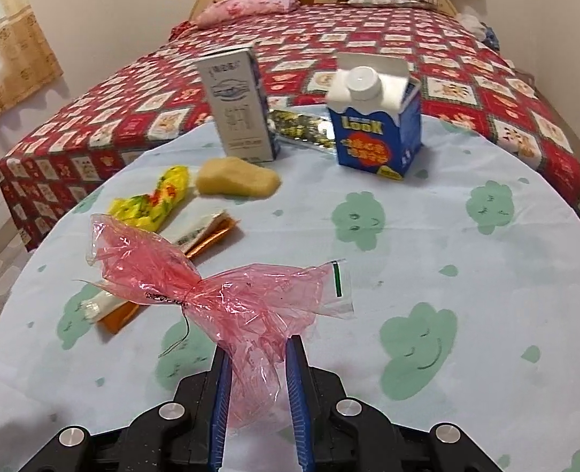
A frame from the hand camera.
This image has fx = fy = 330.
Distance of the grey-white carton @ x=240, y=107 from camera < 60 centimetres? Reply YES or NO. YES
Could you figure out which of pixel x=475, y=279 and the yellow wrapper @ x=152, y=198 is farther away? the yellow wrapper @ x=152, y=198
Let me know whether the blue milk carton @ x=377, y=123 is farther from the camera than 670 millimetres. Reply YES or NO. NO
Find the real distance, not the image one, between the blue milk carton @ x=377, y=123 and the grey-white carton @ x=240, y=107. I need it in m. ~0.138 metres
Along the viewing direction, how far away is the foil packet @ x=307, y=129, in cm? ~36.8 centimetres
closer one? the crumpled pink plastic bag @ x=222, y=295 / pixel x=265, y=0 the crumpled pink plastic bag @ x=222, y=295
